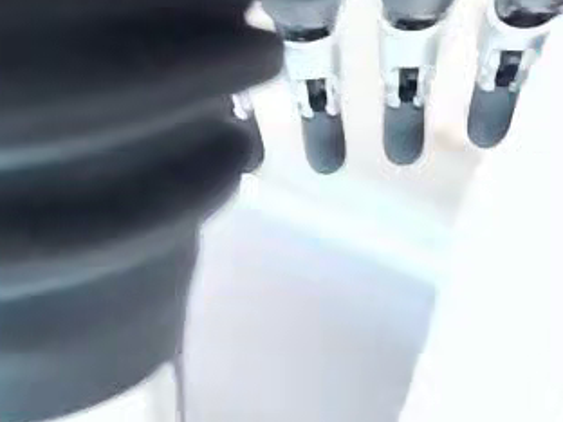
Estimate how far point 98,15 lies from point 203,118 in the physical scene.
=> 0.8 in
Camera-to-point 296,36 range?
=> 7.0 in
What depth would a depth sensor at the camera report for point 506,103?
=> 7.2 in
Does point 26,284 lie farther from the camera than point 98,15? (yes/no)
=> Yes
